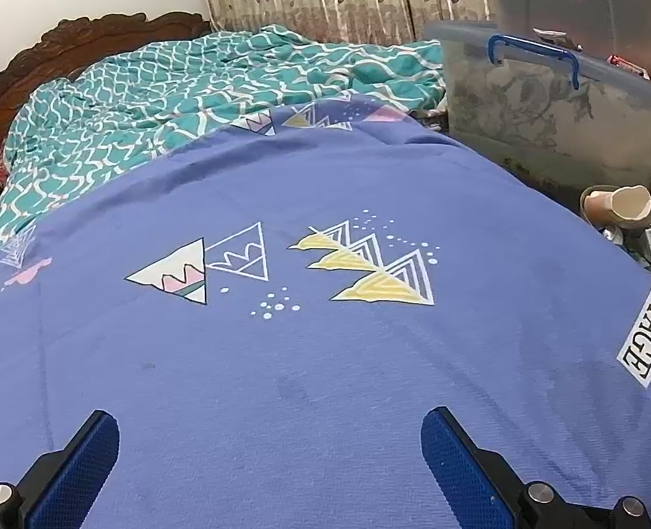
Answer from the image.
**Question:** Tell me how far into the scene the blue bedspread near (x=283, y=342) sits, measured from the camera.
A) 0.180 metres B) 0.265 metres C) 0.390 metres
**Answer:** B

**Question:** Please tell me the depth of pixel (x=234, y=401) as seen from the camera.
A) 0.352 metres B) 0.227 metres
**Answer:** B

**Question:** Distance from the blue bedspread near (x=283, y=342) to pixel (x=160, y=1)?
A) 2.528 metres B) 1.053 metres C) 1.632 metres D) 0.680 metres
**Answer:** A

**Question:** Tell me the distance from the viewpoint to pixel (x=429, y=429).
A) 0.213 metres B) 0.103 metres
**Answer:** B

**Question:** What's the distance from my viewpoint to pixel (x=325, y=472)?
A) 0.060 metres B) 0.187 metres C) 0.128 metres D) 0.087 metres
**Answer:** B

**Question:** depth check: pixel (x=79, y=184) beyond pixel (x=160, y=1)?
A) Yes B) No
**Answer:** B

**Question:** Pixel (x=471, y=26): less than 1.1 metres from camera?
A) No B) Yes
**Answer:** B

